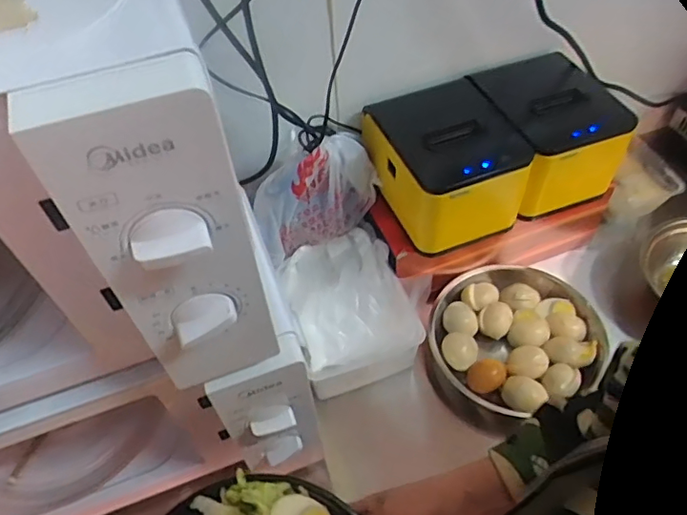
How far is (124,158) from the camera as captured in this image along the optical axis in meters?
0.233

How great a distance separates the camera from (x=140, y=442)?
59.4cm

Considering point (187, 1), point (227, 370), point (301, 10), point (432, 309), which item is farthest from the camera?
point (432, 309)

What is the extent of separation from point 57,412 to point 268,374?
16.1 centimetres

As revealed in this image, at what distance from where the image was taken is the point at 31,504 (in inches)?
22.48

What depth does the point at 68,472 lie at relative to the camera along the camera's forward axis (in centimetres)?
58.2

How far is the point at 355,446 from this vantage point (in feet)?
2.455

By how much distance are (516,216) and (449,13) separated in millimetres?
281

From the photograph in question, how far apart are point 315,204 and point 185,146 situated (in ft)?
1.388

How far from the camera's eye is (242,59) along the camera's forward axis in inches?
20.85

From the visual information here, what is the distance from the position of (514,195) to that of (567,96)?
0.142m

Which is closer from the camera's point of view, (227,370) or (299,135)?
(227,370)

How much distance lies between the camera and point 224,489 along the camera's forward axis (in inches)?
16.96

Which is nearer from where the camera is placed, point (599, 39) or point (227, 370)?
point (227, 370)

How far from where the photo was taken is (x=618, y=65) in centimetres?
80.5

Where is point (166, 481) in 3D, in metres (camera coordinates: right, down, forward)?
(-0.192, 0.242, 0.592)

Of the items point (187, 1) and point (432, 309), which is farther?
point (432, 309)

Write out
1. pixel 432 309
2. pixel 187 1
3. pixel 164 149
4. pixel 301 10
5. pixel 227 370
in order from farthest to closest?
pixel 432 309
pixel 301 10
pixel 187 1
pixel 227 370
pixel 164 149

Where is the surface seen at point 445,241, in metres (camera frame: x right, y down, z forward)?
(0.118, -0.018, 0.634)

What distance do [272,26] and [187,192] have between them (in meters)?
0.415

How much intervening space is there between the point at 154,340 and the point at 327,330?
35.5 cm

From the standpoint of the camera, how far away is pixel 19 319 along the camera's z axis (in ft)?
1.337

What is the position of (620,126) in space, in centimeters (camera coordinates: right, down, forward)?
(31.0, -14.7, 61.1)
